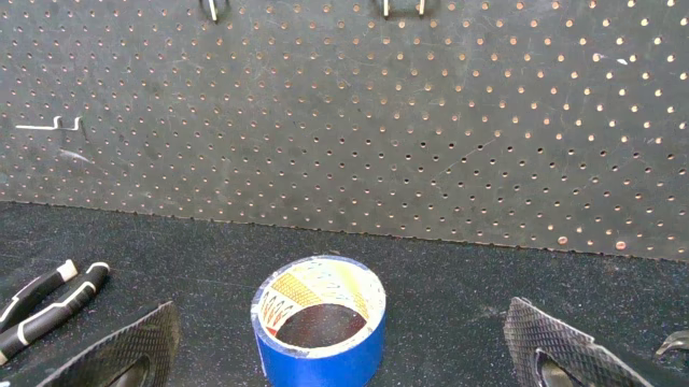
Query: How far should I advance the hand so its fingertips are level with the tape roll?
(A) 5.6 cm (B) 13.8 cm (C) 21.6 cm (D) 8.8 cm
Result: (B) 13.8 cm
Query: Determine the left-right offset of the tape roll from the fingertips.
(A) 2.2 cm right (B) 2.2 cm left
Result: (B) 2.2 cm left
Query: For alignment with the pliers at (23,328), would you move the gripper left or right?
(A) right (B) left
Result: (B) left
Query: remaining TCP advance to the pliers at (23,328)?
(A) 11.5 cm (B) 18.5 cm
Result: (A) 11.5 cm
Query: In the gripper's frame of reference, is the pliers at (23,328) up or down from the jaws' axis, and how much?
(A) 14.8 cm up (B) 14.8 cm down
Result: (B) 14.8 cm down
